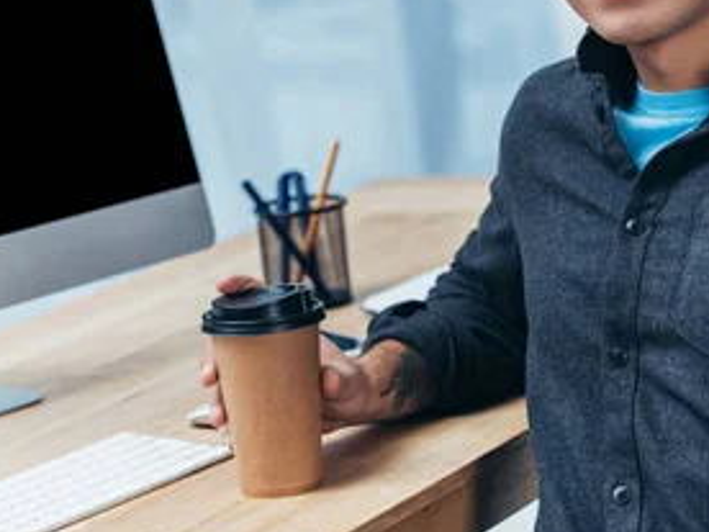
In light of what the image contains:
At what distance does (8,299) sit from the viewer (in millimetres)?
1902

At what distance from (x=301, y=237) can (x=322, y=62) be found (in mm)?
1937

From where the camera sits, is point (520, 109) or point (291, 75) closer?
point (520, 109)

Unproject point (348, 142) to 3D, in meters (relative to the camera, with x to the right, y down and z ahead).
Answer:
(-0.01, -0.24, 4.14)

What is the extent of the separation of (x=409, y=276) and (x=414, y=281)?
2.4 inches

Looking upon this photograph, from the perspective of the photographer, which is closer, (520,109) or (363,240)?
(520,109)

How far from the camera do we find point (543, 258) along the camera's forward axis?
65.0 inches

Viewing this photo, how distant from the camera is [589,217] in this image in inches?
63.8

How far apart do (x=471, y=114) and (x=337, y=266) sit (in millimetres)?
2407

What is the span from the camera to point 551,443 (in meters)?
1.62

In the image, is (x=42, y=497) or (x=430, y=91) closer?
(x=42, y=497)

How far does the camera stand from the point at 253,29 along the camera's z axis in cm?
374

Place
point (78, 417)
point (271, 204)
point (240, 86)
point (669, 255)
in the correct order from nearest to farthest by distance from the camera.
point (669, 255) < point (78, 417) < point (271, 204) < point (240, 86)

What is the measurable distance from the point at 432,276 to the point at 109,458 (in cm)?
60

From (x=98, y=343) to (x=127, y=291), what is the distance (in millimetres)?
211

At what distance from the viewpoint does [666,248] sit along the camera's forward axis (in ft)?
5.02

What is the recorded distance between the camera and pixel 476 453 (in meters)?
1.66

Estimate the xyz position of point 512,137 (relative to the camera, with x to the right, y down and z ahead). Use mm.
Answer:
(129, -105, 1741)

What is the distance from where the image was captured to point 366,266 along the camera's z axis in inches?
90.8

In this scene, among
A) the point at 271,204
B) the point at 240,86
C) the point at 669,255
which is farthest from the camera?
the point at 240,86

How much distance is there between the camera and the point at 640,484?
1.53 metres

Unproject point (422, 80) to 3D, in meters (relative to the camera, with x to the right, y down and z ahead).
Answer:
(0.14, -0.38, 4.36)

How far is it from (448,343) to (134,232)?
1.25ft
